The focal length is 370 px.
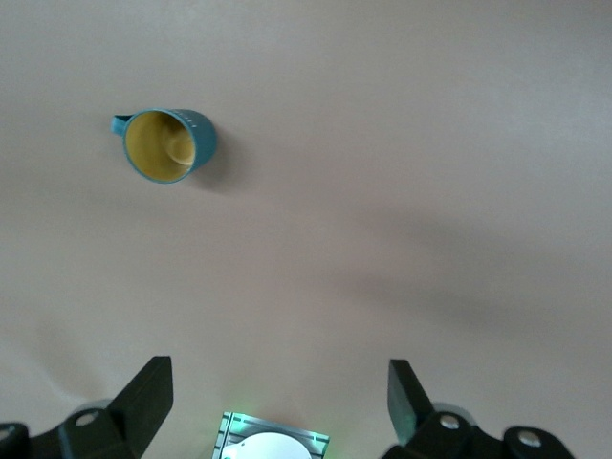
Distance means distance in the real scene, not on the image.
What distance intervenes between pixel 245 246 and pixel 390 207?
216mm

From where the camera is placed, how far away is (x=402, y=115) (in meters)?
0.474

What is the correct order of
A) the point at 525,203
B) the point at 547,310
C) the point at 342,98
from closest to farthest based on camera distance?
1. the point at 342,98
2. the point at 525,203
3. the point at 547,310

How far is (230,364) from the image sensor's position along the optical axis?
0.619 metres

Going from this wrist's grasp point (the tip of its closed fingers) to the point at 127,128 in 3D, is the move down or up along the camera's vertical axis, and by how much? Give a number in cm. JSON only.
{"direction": "up", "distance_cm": 17.2}

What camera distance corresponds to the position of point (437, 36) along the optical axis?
17.37 inches

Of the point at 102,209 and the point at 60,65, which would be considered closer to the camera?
the point at 60,65

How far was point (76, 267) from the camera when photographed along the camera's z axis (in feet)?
1.862

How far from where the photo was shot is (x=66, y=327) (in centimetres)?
60.7

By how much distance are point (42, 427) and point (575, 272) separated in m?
0.952

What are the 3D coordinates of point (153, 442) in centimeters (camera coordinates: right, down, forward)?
(-29.2, 39.8, 69.0)

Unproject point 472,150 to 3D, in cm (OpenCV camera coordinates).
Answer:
(21.6, -10.6, 48.5)

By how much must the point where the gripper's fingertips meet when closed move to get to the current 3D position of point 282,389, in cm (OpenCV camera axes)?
(-3.4, 21.3, 46.9)

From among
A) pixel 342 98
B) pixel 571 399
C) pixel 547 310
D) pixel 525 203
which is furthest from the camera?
pixel 571 399

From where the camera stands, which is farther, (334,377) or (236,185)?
(334,377)

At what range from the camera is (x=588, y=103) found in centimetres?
45.9

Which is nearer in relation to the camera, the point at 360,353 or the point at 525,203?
the point at 525,203

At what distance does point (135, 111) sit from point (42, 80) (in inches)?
4.86

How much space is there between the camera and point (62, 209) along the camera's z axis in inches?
21.13

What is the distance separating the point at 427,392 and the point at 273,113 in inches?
20.22

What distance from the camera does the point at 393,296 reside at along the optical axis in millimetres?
563

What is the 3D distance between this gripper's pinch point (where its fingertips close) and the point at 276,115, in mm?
381

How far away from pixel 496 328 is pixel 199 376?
0.494 m

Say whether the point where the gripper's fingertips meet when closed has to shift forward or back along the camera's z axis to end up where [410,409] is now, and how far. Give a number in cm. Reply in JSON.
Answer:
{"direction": "back", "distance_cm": 4.9}

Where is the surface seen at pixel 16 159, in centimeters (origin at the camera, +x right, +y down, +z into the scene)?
(-40.9, -10.1, 51.4)

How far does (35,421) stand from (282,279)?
21.95 inches

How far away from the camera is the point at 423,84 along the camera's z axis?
1.509ft
